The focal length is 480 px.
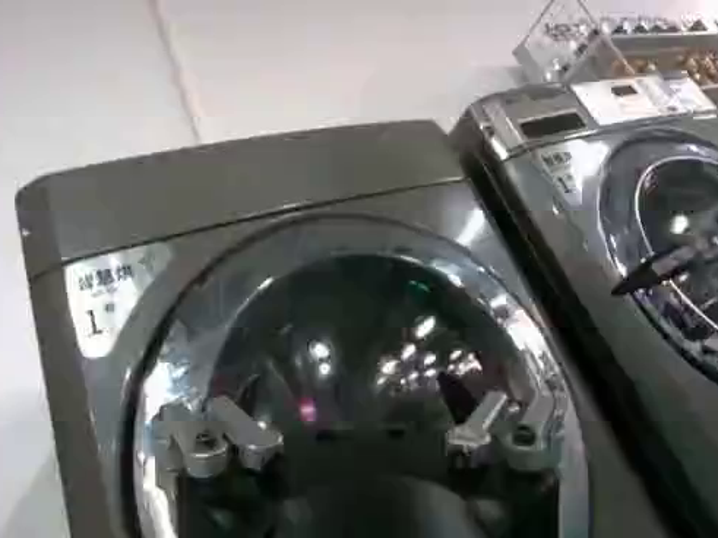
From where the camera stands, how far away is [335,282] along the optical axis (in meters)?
0.629

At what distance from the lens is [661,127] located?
1.015 m

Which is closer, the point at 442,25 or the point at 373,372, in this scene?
the point at 373,372

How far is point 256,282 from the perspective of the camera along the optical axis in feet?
1.934

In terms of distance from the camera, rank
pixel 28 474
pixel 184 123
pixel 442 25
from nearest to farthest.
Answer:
1. pixel 28 474
2. pixel 184 123
3. pixel 442 25

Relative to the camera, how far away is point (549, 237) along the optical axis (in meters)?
0.844

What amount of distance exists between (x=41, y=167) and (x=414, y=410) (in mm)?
1579

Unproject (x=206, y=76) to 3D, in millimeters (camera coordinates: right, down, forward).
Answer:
(-635, -801, 1964)

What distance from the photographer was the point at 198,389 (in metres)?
0.530

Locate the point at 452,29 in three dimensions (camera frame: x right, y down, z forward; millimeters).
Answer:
(500, -1290, 2629)

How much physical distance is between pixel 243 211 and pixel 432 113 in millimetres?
1791

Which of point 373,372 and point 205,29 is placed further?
point 205,29

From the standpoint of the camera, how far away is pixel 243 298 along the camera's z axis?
22.77 inches

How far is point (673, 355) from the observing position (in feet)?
2.505

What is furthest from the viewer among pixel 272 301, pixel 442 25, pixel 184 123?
pixel 442 25

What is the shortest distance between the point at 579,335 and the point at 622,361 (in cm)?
7.2

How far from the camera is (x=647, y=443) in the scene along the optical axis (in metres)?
0.720

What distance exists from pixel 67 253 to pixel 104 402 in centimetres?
19.7

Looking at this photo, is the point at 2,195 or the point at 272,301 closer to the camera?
the point at 272,301

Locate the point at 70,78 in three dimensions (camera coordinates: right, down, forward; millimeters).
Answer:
(-1101, -730, 1762)

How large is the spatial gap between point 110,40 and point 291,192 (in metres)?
1.722

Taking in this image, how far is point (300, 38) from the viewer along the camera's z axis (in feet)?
7.365

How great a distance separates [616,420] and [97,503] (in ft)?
2.359
